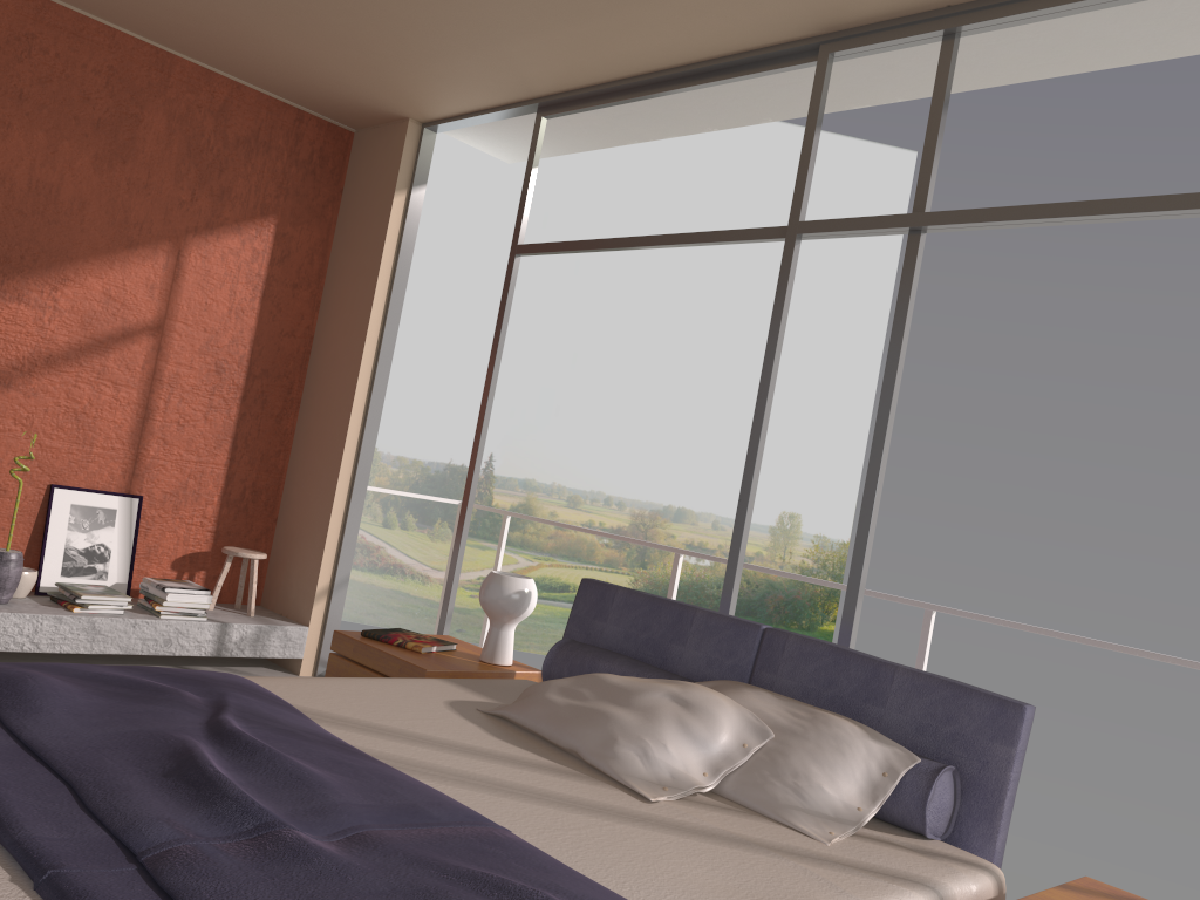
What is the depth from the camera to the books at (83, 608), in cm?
509.5
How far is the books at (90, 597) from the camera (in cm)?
510.4
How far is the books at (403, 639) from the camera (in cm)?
404.8
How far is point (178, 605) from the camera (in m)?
5.34
